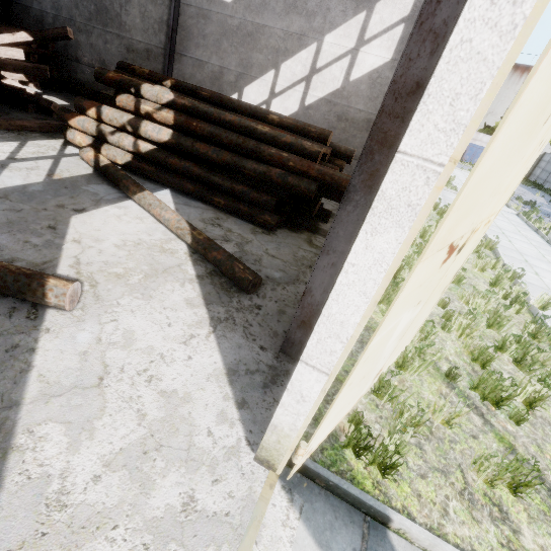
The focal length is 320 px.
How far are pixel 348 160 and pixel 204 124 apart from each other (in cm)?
313

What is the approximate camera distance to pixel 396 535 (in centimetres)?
266

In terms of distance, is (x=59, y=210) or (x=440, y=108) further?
(x=59, y=210)

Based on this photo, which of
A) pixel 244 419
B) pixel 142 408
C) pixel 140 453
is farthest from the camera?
pixel 244 419

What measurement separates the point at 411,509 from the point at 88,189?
6601 mm

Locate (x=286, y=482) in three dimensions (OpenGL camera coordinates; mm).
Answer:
(76, -1700, -2713)

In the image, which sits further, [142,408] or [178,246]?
[178,246]

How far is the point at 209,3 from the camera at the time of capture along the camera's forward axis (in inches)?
379

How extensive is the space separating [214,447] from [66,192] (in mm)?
5161

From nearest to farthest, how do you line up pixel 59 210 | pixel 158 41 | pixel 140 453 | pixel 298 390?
pixel 298 390
pixel 140 453
pixel 59 210
pixel 158 41

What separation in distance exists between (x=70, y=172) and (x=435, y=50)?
6.61 m

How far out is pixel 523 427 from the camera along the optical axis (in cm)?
415

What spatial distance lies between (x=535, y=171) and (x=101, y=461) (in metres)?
55.8

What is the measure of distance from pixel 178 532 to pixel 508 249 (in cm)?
1264

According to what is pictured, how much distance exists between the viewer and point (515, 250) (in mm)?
11376

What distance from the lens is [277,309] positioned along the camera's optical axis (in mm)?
4486

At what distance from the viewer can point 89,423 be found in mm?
2494

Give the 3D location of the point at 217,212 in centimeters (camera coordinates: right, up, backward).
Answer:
(-124, 133, -670)

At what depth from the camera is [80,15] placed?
11147mm

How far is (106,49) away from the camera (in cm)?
1132

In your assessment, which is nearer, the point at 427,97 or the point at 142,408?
the point at 427,97

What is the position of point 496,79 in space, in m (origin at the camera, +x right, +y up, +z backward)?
(0.80, 0.72, -1.22)

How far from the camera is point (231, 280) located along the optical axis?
462 cm
